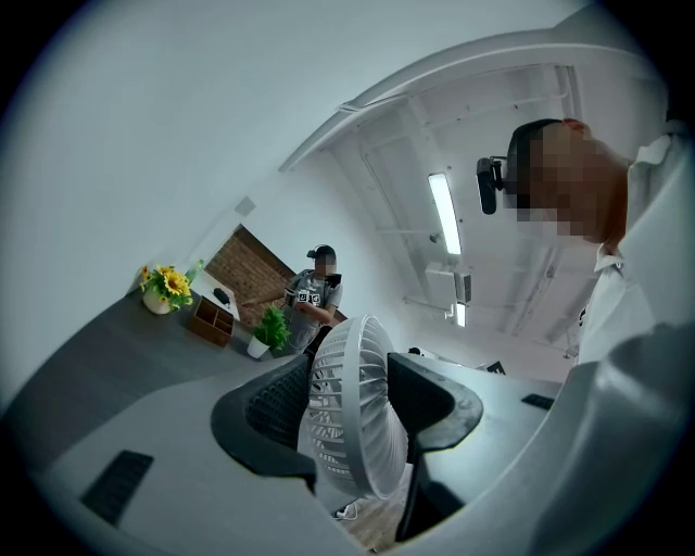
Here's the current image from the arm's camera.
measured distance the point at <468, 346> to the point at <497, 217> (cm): 381
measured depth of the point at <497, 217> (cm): 205
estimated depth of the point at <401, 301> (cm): 451
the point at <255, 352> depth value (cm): 76
